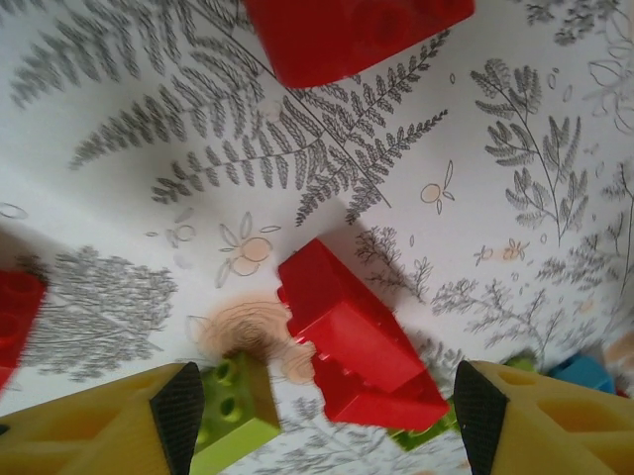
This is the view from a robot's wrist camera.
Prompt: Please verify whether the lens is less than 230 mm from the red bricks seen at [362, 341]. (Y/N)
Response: Y

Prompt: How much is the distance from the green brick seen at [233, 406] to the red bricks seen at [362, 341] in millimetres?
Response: That's roughly 58 mm.

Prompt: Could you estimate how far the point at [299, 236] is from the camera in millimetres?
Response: Maybe 137 mm.

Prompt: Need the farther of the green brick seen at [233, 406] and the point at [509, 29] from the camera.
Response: The farther one is the green brick seen at [233, 406].

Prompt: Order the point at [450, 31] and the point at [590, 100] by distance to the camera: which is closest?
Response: That would be the point at [450, 31].

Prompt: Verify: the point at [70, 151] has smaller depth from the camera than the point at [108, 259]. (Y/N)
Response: Y

